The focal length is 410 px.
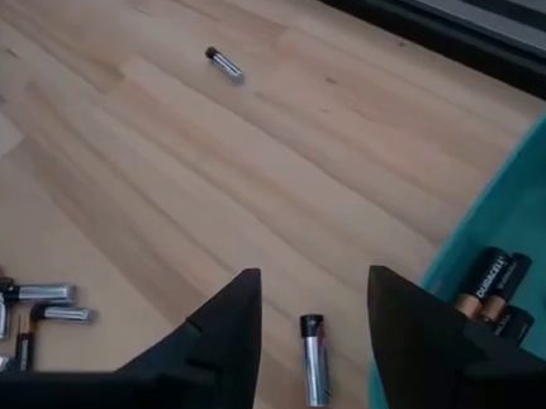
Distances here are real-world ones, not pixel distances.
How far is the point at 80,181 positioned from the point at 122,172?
35mm

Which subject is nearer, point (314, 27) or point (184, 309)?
point (184, 309)

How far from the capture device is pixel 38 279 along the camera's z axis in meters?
0.289

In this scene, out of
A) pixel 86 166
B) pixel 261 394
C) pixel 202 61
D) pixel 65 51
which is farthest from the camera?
pixel 65 51

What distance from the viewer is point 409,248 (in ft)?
0.837

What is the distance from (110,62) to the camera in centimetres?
37.1

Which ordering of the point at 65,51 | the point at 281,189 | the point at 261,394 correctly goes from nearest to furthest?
the point at 261,394 < the point at 281,189 < the point at 65,51

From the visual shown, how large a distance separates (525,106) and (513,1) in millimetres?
106

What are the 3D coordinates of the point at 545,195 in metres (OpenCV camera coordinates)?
(0.165, -0.005, 0.251)

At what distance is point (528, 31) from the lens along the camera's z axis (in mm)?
307

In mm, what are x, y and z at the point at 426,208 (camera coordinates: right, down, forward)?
(98, 2, 265)

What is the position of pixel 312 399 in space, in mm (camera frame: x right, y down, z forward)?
(21, 105, 219)

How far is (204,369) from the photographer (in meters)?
0.057

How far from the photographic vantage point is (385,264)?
10.00 inches

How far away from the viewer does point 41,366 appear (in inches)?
10.30

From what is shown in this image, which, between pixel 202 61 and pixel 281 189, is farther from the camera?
pixel 202 61

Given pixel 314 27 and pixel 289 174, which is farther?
pixel 314 27

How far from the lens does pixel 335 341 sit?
0.786 feet

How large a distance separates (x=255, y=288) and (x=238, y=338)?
0.021 metres

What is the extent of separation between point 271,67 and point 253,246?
153 millimetres

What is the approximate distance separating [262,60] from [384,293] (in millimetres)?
290

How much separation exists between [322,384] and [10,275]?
234 mm

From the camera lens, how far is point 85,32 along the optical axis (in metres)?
0.395
